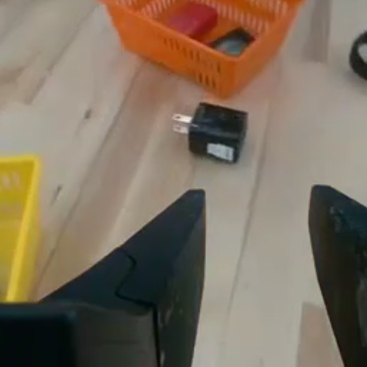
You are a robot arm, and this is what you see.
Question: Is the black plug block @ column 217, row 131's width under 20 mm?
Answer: No.

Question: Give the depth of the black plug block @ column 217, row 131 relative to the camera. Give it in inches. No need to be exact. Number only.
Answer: 13

